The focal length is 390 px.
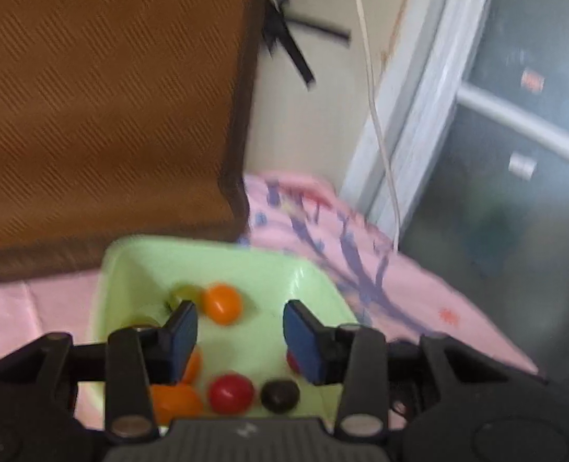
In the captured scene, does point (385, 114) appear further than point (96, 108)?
Yes

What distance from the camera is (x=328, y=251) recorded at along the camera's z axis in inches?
18.27

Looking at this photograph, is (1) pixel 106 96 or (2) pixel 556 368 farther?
(2) pixel 556 368

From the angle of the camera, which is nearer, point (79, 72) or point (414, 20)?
point (79, 72)

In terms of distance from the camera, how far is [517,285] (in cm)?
49.3

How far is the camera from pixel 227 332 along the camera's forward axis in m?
0.29

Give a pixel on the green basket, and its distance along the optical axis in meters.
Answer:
(321, 278), 0.310 meters

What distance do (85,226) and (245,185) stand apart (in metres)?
0.21

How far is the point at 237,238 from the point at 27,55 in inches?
11.61

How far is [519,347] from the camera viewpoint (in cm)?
49.2

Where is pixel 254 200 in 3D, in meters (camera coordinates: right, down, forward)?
(-0.037, -0.038, 0.483)

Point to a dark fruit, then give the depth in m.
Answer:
(280,395), 0.211 m

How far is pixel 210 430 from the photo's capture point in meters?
0.06

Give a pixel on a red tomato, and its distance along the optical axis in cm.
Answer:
[232, 393], 18.8 cm

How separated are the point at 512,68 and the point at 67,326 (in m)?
0.60

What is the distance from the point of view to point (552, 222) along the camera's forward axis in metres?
0.44

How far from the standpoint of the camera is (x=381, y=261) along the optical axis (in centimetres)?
46.6

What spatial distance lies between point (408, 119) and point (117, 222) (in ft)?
1.55

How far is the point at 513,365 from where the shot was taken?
36.3cm

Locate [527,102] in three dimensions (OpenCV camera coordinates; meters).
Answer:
(0.338, -0.171, 0.437)
